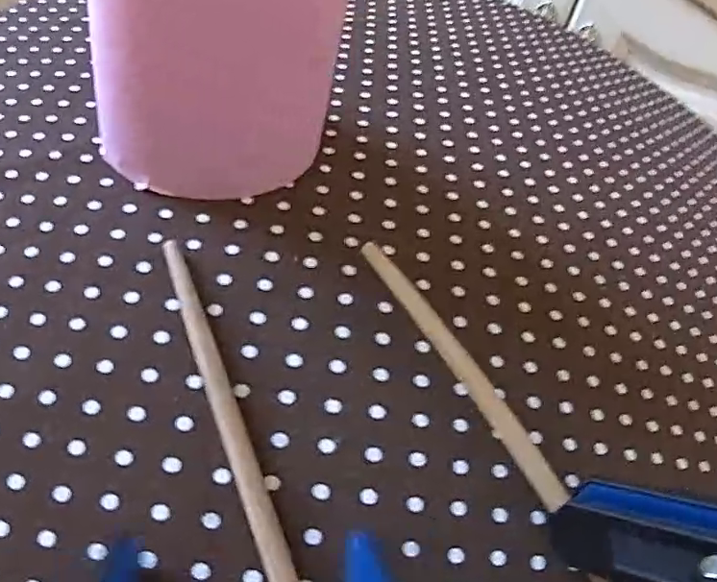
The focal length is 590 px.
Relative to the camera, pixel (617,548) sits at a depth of 4.4 inches.
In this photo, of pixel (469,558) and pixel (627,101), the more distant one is pixel (627,101).
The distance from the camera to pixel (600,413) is 6.9 inches.
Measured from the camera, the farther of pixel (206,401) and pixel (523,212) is pixel (523,212).
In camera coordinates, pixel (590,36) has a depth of 21.6 inches.
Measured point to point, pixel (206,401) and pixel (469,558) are 3.0 inches apart.
